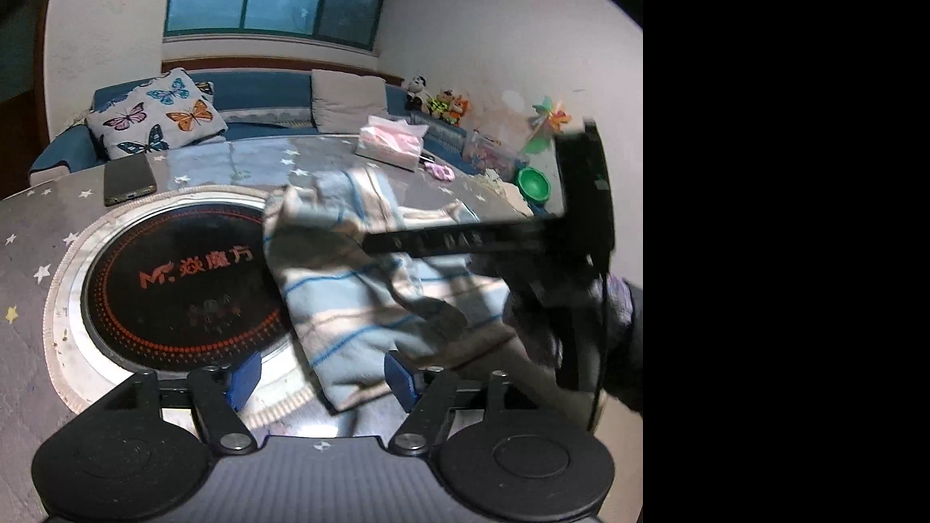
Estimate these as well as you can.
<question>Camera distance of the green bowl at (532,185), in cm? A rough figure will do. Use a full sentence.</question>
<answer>The distance between the camera and the green bowl at (532,185) comes out to 152 centimeters.</answer>
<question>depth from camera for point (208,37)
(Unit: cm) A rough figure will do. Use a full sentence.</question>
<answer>From the lens, point (208,37) is about 158 centimeters away.</answer>
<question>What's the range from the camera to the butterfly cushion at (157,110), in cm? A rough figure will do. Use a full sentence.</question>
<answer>The depth of the butterfly cushion at (157,110) is 109 centimeters.</answer>
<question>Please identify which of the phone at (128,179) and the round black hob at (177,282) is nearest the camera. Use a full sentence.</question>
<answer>Of the phone at (128,179) and the round black hob at (177,282), nearest the camera position is the round black hob.</answer>
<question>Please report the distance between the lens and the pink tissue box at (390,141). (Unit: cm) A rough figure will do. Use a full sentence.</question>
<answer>Measured from the camera, the pink tissue box at (390,141) is 51 centimeters away.</answer>
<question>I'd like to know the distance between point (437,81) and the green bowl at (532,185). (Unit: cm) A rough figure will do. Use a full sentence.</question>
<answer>The Euclidean distance from point (437,81) to the green bowl at (532,185) measures 122 centimeters.</answer>
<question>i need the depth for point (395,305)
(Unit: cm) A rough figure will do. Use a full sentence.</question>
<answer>The photo places point (395,305) at a depth of 21 centimeters.</answer>
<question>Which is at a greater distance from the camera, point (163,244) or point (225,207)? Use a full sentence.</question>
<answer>Of the pair point (163,244) and point (225,207), the one farther out is point (225,207).</answer>
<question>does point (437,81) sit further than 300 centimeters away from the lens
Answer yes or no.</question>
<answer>no</answer>
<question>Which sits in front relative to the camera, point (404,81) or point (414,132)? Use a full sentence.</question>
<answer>In this photo, of point (404,81) and point (414,132), the one closer to the camera is point (414,132).</answer>
